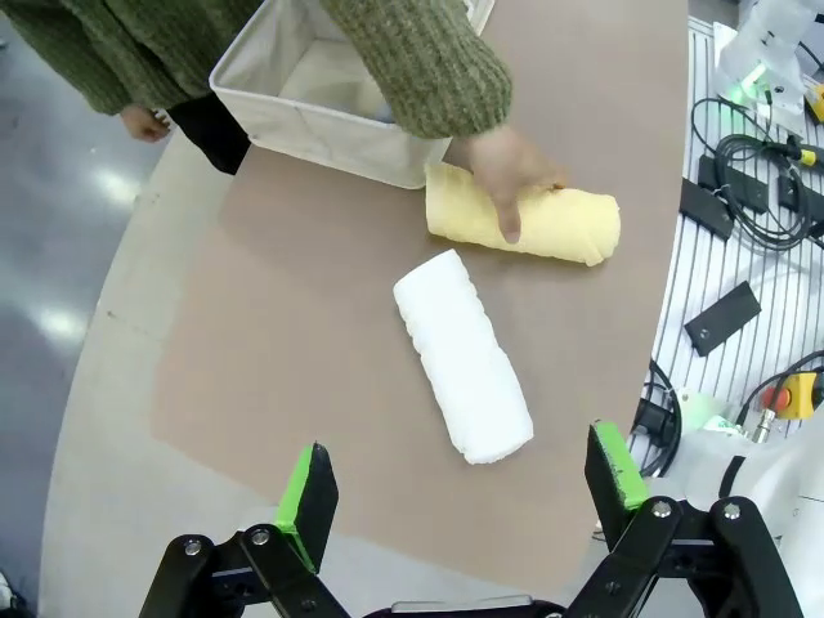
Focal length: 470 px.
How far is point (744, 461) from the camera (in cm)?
41.9
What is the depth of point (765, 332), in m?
0.625
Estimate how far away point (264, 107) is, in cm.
49.5
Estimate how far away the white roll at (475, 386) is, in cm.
47.7
